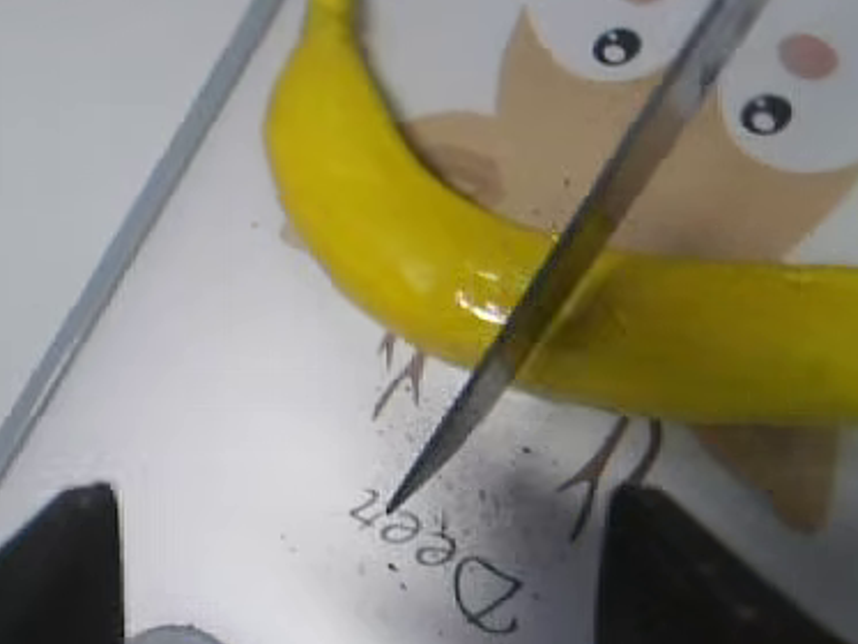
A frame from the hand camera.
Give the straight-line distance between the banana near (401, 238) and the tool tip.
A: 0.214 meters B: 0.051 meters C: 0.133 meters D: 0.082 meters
C
